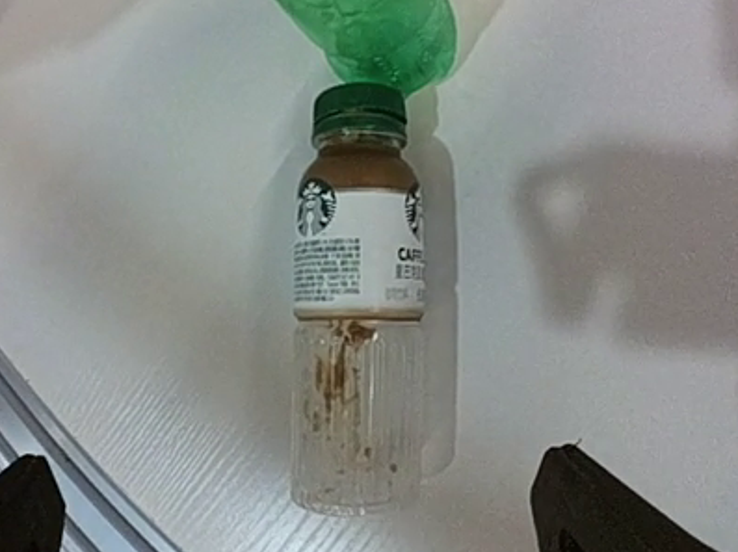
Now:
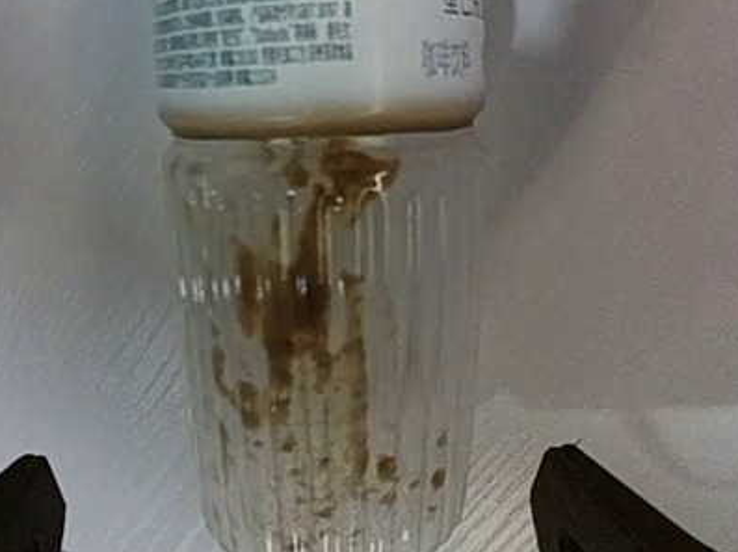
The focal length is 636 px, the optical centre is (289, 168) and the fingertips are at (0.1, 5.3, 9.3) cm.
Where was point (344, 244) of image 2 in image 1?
[353, 357]
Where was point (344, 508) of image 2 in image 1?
[349, 470]
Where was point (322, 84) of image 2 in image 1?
[348, 301]
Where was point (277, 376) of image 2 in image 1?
[327, 407]
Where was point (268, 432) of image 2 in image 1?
[321, 432]
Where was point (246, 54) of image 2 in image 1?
[324, 290]
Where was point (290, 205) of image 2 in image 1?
[336, 342]
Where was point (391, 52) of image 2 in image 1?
[374, 291]
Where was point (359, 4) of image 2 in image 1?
[363, 275]
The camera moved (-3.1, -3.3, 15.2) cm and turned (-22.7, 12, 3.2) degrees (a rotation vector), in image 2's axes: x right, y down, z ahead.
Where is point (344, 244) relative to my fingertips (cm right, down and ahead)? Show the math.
Same point in image 1: (353, 357)
Lens distortion: too large to triangulate
Depth by eye: about 8.2 cm
Right of the camera = (x - centre x) * depth / focal length = (344 - 289) * 8.2 / 636 = 0.7 cm
Down from the camera = (y - centre y) * depth / focal length = (244 - 168) * 8.2 / 636 = 1.0 cm
Offset = (right, down, depth) - fingertips = (0.7, 1.0, 8.2) - (0.1, 5.3, 9.3) = (0.6, -4.3, -1.1) cm
If I closed now, would that point be between the fingertips? no
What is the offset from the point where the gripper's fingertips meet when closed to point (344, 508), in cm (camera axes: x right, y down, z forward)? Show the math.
Same point in image 1: (349, 470)
Lens distortion: noticeable, but triangulation still works here
With the camera's turn undone = (349, 470) rotated by (22.7, -12, -3.2) degrees = (223, 198)
Parallax in y = 198 - 508 = -310 px
Pixels from centre = 198 - 168 = 30 px
Depth = (focal length * move down - pixels from centre * move ahead) / parallax = (636 * (-3.3) - 30 * 15.2) / (-310) = (-2098.8 - 456) / (-310) = -2554.8 / (-310) = 8.2 cm
Right of the camera: about 0.8 cm
Down from the camera: about 4.9 cm
Offset = (right, down, depth) - fingertips = (0.8, 4.9, 8.2) - (0.1, 5.3, 9.3) = (0.7, -0.4, -1.1) cm
If I closed now, would that point be between the fingertips? yes
